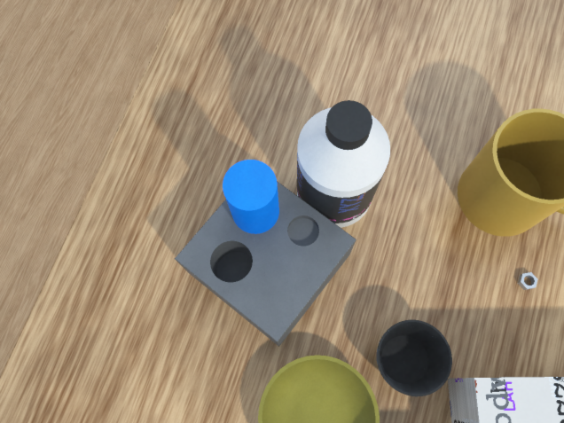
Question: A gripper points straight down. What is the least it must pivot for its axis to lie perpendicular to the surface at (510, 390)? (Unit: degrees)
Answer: ~0°

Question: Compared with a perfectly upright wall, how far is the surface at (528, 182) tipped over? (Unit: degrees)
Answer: ~90°

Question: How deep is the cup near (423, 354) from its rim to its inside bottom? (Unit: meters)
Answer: ~0.037 m

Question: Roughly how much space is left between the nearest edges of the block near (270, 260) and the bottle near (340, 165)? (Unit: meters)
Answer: ~0.004 m

